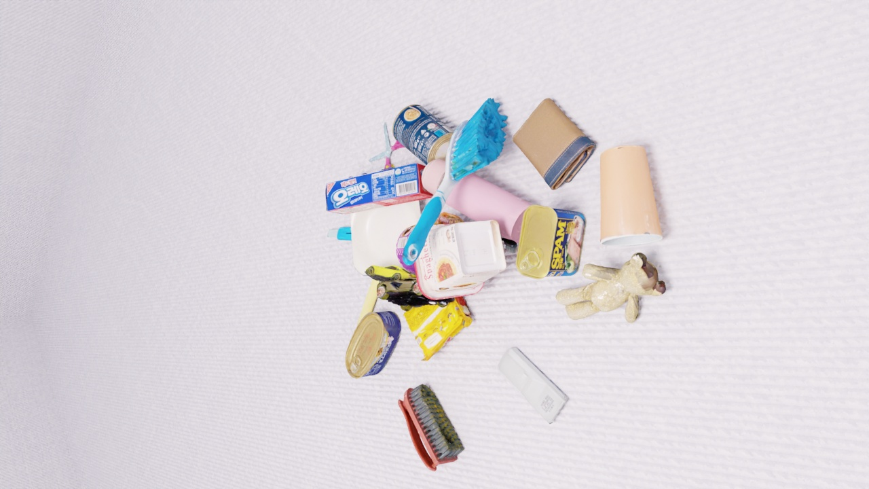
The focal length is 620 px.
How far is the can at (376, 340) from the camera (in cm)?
119.4
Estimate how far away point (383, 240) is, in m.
1.141
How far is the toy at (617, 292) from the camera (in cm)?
84.9
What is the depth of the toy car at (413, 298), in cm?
104.3
